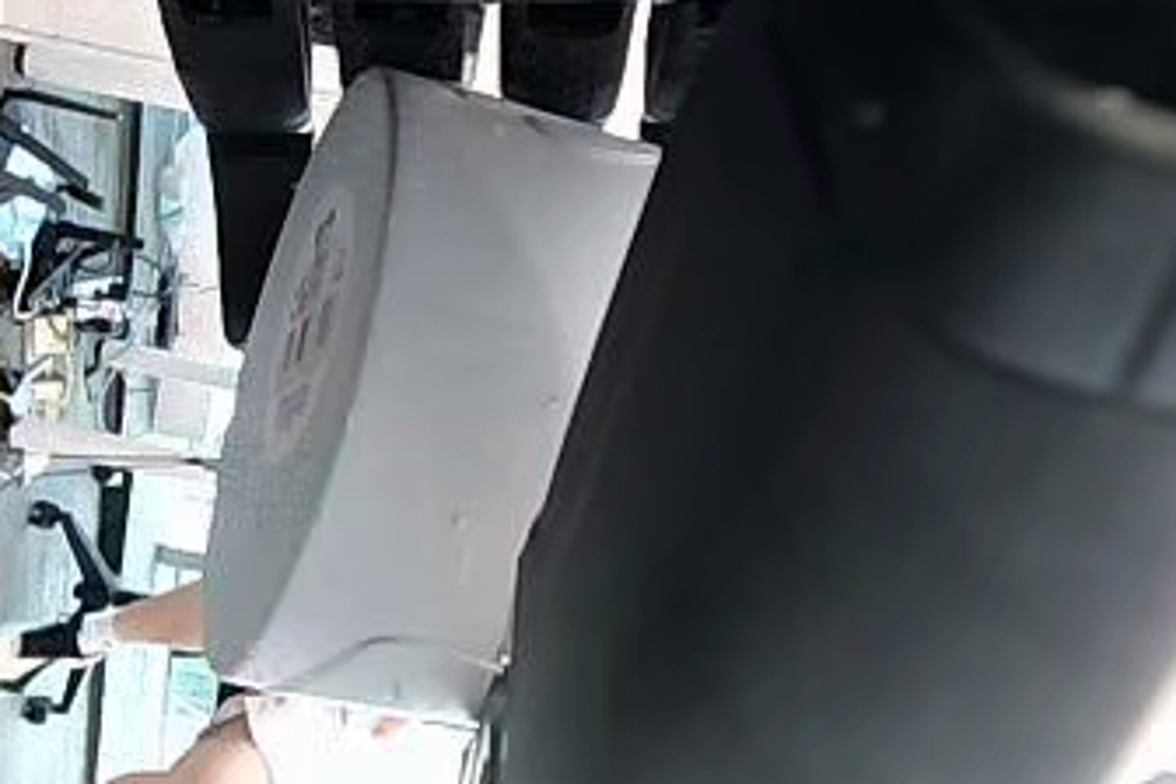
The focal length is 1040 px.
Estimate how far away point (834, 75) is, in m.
0.046
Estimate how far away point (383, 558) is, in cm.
8.6
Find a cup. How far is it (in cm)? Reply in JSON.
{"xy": [425, 411], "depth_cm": 8.6}
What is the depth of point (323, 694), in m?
0.097
